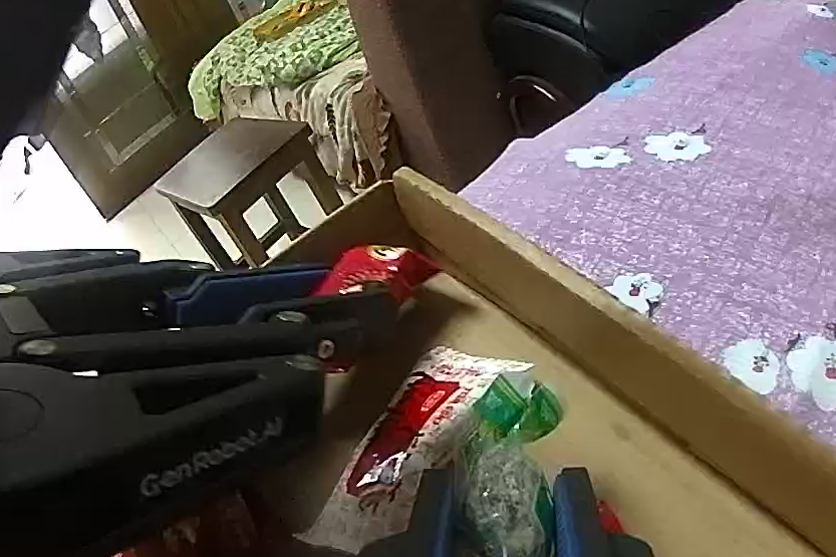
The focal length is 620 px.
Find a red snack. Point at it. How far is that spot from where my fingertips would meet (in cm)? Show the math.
Where the fingertips would meet: at (510, 494), depth ≈ 12.9 cm
Red snack: at (399, 268), depth ≈ 19.0 cm
Forward = object depth - fingertip depth = 19.0 - 12.9 = 6.1 cm
Right of the fingertips ≈ -3.4 cm
Down from the fingertips ≈ -5.4 cm
Distance = √(forward² + right² + down²) = √(6.1² + (-3.4)² + (-5.4)²) = 8.8 cm
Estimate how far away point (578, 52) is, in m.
1.024
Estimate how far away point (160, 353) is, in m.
0.106
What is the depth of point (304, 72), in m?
1.498
